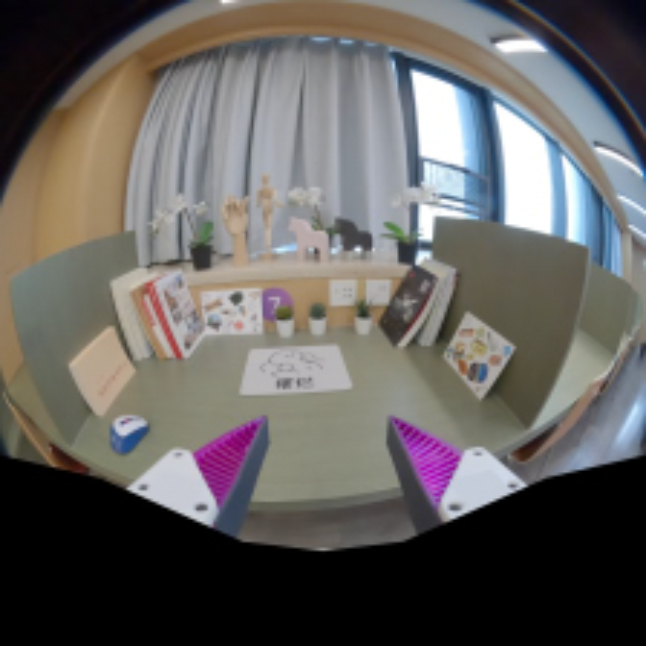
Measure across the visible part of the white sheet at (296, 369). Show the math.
Actual span ~ 25.8 cm
Endpoints: (242, 373), (343, 367)
Span in the image = sqrt((343 - 242)**2 + (373 - 367)**2) = 101 px
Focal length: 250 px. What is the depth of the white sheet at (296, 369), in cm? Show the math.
Depth = focal length * actual span / span in the image = 250 * 25.8 / 101 = 63.9 cm
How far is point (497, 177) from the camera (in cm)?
115.6
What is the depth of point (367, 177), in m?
0.990
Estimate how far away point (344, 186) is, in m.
1.026
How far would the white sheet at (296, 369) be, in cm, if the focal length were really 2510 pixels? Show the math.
Depth = focal length * actual span / span in the image = 2510 * 25.8 / 101 = 641.2 cm
